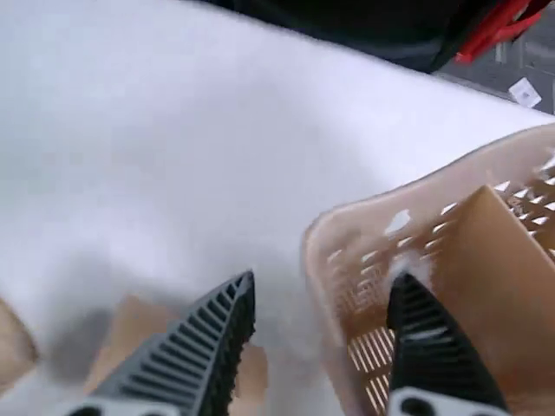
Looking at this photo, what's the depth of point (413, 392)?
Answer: ~77mm.
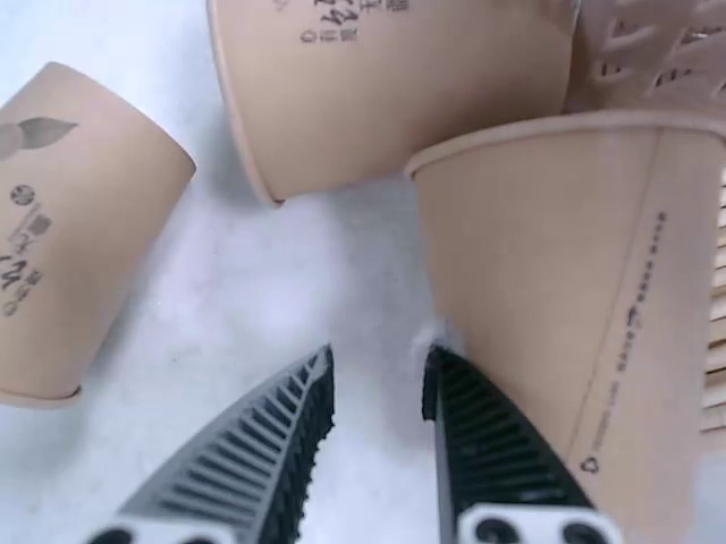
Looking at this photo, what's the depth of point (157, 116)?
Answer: ~185mm.
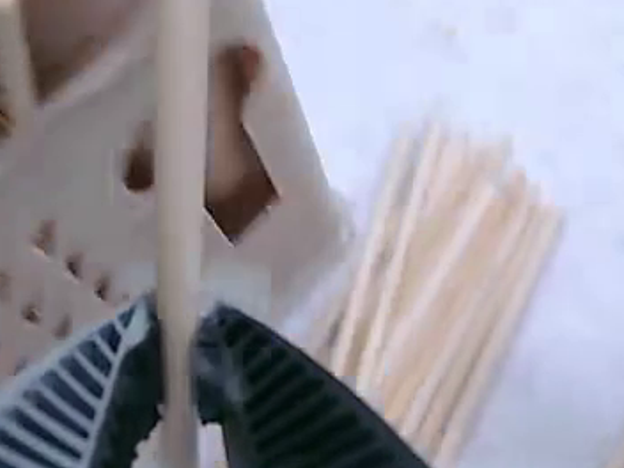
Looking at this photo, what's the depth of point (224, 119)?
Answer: ~210mm.
